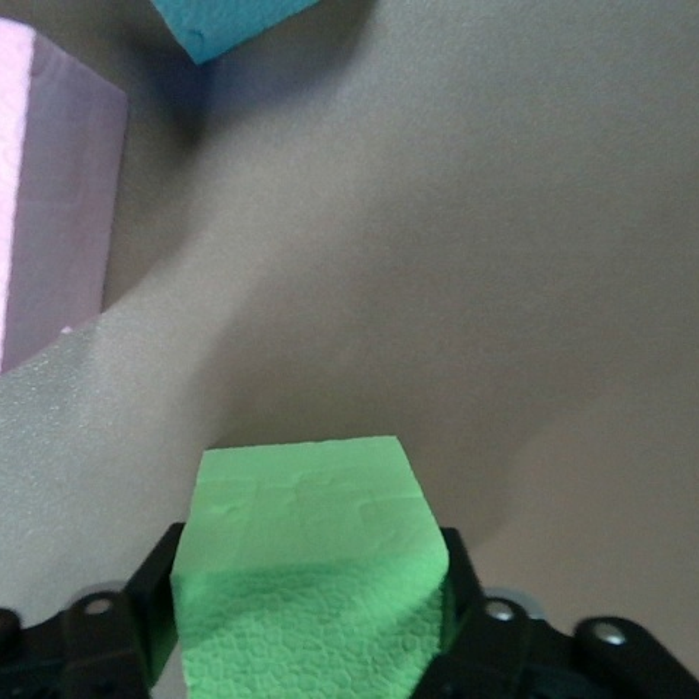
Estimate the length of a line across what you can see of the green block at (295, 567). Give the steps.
Real size ≈ 5.6 cm
Edge pixels: (174, 567), (446, 567)
Size in the image = 446 - 174 = 272 px
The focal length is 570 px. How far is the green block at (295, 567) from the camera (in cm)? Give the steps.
Depth = focal length · real size / size in the image = 570 · 5.6 / 272 = 11.7 cm
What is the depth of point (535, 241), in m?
0.168
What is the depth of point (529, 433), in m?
0.183
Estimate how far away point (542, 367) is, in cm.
17.8
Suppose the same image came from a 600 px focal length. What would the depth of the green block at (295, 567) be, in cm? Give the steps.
Depth = focal length · real size / size in the image = 600 · 5.6 / 272 = 12.4 cm
